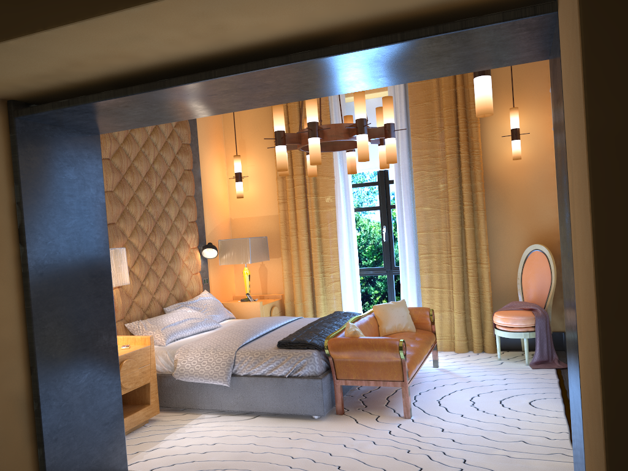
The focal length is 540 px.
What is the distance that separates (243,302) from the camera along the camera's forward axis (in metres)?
6.30

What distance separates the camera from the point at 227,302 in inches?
270

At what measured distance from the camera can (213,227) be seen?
670 cm

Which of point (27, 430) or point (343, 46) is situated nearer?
point (343, 46)

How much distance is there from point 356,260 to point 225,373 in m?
2.59

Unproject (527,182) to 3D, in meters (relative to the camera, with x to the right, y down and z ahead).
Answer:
(2.27, -0.69, 5.80)

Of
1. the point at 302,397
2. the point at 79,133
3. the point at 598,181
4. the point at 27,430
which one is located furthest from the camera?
the point at 302,397

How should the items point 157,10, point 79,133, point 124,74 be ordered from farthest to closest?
point 79,133
point 124,74
point 157,10

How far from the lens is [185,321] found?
5.23 metres

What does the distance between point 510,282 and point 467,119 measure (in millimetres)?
1820

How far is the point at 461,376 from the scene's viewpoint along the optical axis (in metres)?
5.04

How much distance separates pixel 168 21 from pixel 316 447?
9.18 feet

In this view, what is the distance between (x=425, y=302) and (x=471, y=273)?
24.6 inches

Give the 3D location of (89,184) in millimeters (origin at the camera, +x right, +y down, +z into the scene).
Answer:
(-1282, -355, 3110)

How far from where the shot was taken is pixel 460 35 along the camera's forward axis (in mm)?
1956

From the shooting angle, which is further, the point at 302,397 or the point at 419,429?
the point at 302,397

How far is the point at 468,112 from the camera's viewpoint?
230 inches

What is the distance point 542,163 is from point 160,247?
4.09 metres

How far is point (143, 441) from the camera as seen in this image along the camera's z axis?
13.0ft

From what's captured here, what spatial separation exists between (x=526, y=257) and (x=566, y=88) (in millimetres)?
4360

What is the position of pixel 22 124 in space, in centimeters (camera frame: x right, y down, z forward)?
(-145, -61, 271)

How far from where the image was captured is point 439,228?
6015mm

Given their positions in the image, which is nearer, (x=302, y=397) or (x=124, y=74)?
(x=124, y=74)
